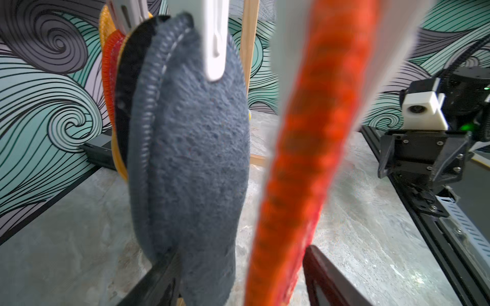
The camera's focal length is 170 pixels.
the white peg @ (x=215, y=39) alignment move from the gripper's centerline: 1 centimetre left / 10 centimetres up
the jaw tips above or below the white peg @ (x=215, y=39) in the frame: below
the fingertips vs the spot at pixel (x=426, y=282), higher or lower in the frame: higher
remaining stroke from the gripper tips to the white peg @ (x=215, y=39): 2 centimetres
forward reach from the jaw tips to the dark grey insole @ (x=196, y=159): 1 centimetre
